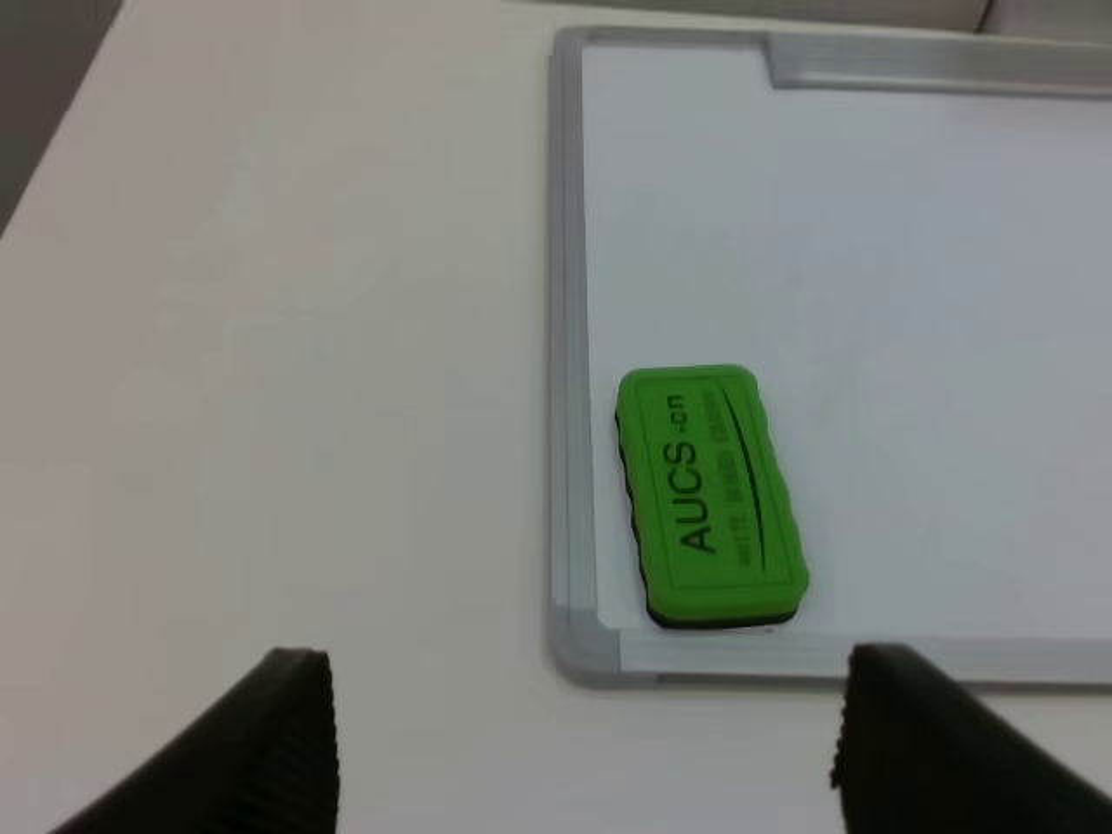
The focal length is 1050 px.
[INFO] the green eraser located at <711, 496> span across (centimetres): 5.7
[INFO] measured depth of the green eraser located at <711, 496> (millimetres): 382
